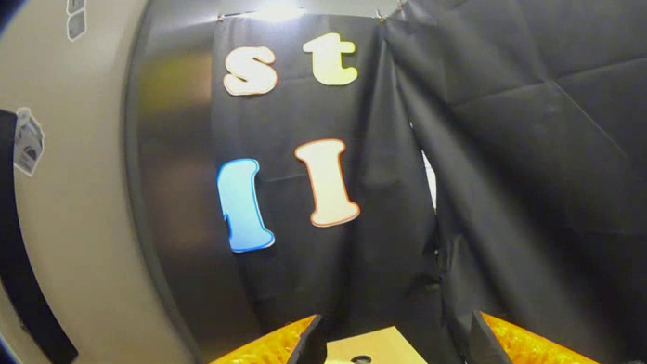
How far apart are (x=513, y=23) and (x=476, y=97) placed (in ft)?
0.860

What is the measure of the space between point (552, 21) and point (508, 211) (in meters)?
0.565

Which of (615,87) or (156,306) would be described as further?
(615,87)

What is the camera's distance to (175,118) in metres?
0.381

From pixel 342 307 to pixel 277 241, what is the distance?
1.128ft

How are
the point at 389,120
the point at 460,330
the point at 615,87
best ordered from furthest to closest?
the point at 389,120 > the point at 460,330 > the point at 615,87

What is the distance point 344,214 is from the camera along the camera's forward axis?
98.0 cm

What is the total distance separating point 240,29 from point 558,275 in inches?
54.74

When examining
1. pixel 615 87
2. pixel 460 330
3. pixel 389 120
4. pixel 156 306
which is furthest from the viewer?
pixel 389 120

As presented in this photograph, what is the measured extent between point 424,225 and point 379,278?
26.4 cm

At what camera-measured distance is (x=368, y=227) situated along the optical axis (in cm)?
100.1

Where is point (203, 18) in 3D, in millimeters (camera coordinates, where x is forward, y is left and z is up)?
(473, 261, 361)

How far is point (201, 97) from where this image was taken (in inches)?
19.82

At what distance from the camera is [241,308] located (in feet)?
1.645

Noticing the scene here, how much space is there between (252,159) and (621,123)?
3.185 feet

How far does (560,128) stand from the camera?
46.6cm

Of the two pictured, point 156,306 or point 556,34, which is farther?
point 556,34

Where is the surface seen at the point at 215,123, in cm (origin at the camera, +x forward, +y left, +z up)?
(90.5, 35.5, 21.3)

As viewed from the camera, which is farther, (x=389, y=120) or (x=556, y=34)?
(x=389, y=120)

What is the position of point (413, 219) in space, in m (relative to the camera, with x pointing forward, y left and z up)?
(0.970, -0.305, -0.146)

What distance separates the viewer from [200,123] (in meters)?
0.494

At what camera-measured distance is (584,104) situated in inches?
15.85

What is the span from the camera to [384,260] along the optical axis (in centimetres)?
97.4
